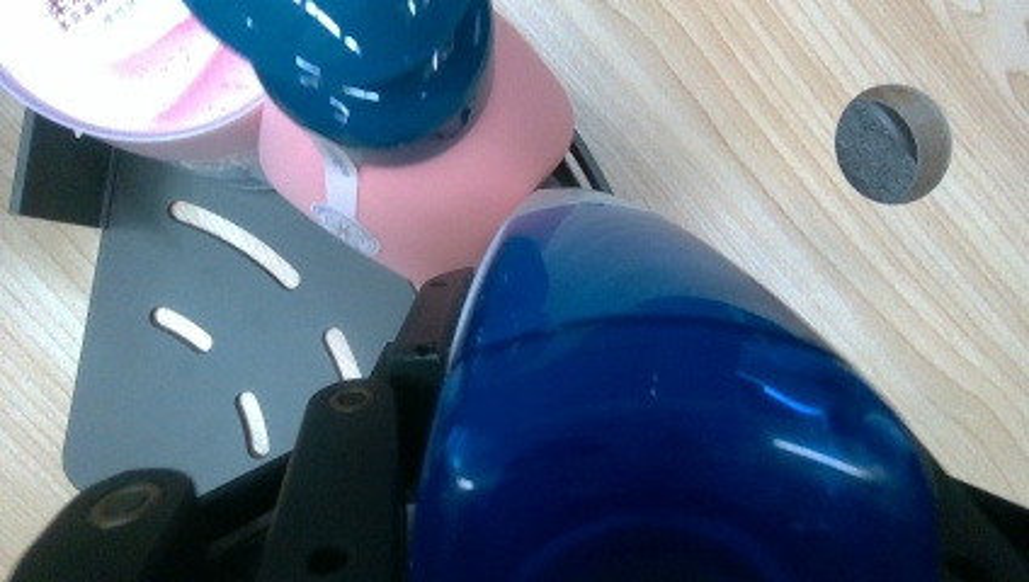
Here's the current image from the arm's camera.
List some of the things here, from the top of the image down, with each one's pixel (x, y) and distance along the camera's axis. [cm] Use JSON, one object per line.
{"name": "pink and white cup", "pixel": [139, 76], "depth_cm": 13.1}
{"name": "pink bottle", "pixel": [423, 219], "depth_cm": 11.0}

